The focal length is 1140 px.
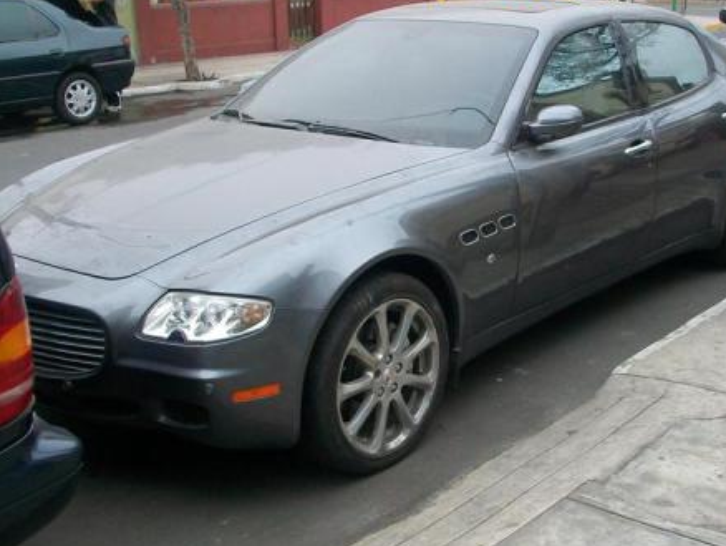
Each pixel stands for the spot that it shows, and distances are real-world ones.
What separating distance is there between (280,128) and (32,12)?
31.1 feet

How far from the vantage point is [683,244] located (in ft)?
19.3

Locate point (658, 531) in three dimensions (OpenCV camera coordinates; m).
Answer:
(0.91, 0.79, 3.48)

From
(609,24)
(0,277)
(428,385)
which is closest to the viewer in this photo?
(0,277)

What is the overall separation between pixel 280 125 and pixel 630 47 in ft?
6.05

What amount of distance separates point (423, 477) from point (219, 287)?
1.07 meters

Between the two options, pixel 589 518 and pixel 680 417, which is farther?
pixel 680 417

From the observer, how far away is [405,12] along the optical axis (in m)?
5.65

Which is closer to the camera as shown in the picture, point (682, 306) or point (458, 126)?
point (458, 126)

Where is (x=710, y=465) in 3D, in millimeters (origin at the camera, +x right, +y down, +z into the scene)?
(1196, 663, 3902)

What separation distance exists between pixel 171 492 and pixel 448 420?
3.82 ft

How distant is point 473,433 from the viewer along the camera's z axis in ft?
14.7

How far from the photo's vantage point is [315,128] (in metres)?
4.95

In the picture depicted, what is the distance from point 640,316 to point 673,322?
0.18 meters

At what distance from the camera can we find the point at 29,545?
377 centimetres

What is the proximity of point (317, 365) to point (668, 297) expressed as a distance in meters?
2.90

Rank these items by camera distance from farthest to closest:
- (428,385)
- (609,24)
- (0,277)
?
(609,24) > (428,385) > (0,277)

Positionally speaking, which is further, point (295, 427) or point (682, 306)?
point (682, 306)

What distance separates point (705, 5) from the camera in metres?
44.7

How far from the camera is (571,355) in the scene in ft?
17.2

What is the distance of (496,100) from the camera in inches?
189

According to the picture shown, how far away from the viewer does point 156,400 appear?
12.1ft

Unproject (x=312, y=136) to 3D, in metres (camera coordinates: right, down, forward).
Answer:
(-0.22, -0.58, 4.85)
